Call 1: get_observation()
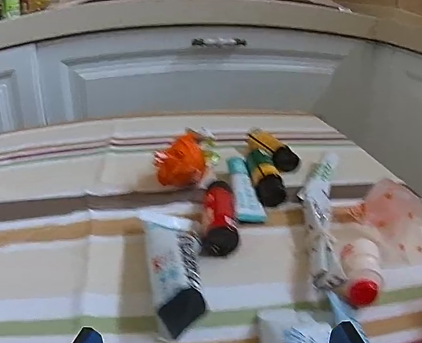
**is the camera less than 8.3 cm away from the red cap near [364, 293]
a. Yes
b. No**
b

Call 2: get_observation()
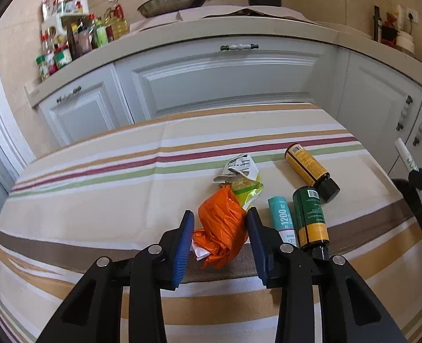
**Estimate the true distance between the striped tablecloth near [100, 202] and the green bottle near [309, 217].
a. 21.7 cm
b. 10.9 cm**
a

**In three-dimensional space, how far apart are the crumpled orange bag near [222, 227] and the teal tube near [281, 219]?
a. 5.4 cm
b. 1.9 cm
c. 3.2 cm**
a

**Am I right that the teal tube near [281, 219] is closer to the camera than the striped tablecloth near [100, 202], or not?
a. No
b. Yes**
b

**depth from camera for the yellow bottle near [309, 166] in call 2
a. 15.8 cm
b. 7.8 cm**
a

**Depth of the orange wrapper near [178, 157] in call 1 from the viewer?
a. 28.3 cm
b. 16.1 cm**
a

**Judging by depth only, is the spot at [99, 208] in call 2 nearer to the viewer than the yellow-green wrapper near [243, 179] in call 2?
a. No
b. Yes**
a

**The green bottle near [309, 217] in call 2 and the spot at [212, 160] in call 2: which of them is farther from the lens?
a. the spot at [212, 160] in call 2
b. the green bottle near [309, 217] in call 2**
a

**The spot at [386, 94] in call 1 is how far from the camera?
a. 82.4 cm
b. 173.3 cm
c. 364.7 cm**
a

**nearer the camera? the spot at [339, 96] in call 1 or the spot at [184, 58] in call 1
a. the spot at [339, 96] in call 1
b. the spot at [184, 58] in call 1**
b

